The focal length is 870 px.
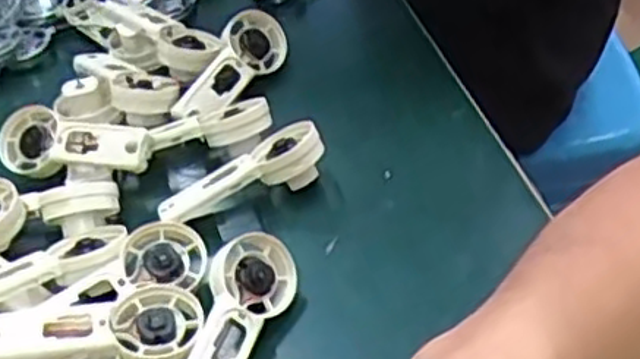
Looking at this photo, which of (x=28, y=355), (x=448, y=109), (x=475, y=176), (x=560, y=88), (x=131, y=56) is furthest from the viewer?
(x=560, y=88)

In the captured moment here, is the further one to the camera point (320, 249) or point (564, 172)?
point (564, 172)

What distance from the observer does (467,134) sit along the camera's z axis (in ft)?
1.64

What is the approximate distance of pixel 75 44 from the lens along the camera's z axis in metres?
0.61

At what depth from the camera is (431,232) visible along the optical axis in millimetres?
449

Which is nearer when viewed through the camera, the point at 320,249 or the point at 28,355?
the point at 28,355

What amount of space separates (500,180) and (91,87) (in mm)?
251

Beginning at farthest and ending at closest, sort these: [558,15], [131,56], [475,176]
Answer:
[558,15] > [131,56] > [475,176]

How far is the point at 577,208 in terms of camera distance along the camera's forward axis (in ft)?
1.19

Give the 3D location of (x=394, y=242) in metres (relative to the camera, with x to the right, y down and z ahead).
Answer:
(0.039, 0.032, 0.446)

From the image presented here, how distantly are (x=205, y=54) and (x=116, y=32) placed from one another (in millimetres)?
71

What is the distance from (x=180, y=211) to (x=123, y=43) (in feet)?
0.53

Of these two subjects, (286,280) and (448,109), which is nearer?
(286,280)

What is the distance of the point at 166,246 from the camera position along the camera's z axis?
43.2cm

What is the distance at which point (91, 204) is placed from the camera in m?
0.46

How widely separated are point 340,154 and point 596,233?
19.1 centimetres

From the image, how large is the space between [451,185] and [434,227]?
0.109 ft

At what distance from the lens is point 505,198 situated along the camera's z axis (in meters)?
0.45

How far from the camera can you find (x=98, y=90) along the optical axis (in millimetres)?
548

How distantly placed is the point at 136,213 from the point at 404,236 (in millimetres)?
166

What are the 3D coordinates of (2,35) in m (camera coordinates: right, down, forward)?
(-0.209, -0.095, 0.597)

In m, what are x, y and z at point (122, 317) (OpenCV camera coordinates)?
(-0.088, 0.062, 0.397)

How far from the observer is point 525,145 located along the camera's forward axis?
0.83 meters
